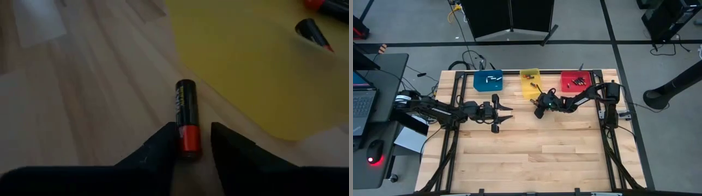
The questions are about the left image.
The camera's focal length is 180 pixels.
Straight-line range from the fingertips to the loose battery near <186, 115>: 1.3 centimetres.
